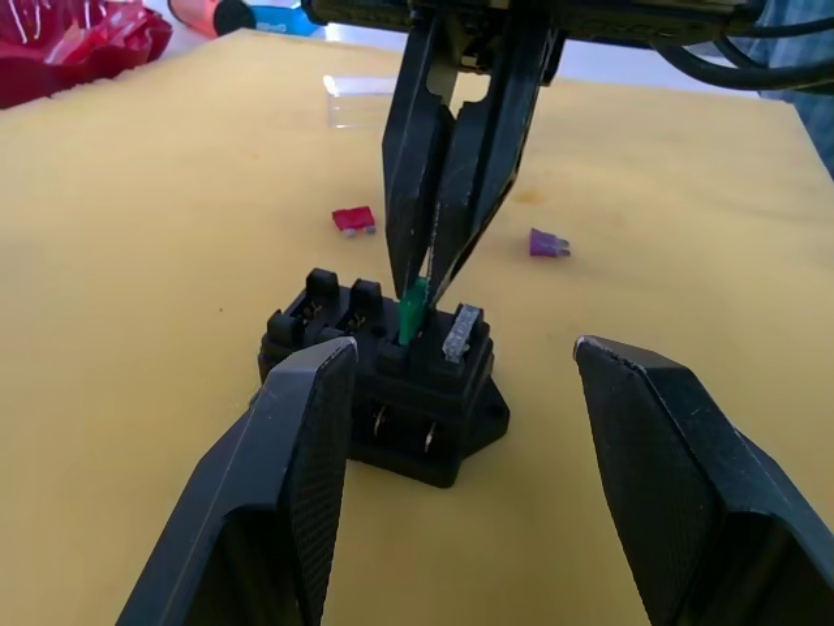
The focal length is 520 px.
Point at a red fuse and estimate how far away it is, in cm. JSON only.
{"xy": [352, 221], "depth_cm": 24.6}
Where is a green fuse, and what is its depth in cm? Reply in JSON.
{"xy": [412, 305], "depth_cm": 14.0}
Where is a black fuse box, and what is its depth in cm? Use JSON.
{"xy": [426, 411], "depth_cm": 13.8}
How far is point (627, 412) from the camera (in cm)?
7.7
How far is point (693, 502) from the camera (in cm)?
6.0
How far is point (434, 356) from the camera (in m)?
0.139
